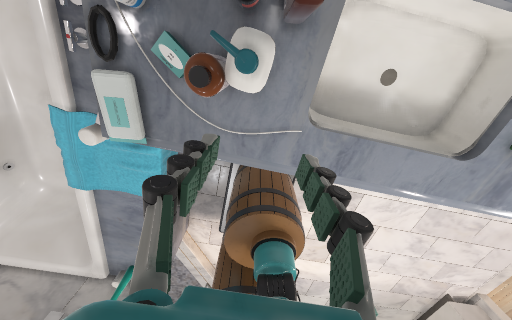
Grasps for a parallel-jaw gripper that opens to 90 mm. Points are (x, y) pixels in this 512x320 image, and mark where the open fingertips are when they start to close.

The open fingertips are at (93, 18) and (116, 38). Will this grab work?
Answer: No

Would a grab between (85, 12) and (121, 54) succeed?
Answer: Yes

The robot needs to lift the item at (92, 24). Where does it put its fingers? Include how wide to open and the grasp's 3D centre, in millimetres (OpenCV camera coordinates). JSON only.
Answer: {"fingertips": [[86, 30], [124, 39]], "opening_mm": 76, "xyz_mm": [-316, -263, 402]}

